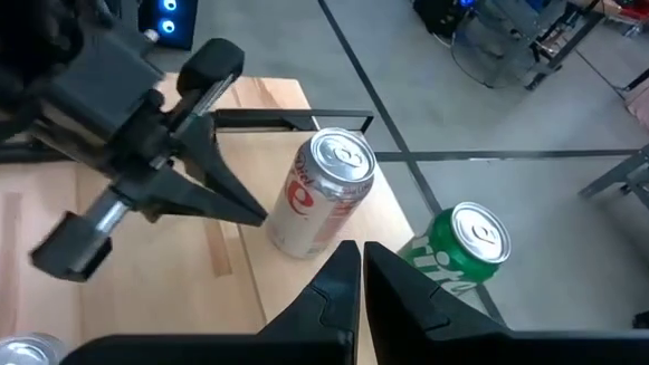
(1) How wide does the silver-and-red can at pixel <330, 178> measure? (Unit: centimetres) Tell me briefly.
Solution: Measured across, the silver-and-red can at pixel <330, 178> comes to 5.9 centimetres.
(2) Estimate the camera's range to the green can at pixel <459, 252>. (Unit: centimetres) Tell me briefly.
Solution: Measured from the camera, the green can at pixel <459, 252> is 27.2 centimetres away.
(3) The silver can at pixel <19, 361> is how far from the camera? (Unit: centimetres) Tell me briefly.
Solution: In camera coordinates, the silver can at pixel <19, 361> has a depth of 25.2 centimetres.
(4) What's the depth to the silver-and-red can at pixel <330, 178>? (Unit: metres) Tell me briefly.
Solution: The estimated depth of the silver-and-red can at pixel <330, 178> from the camera is 0.268 metres.
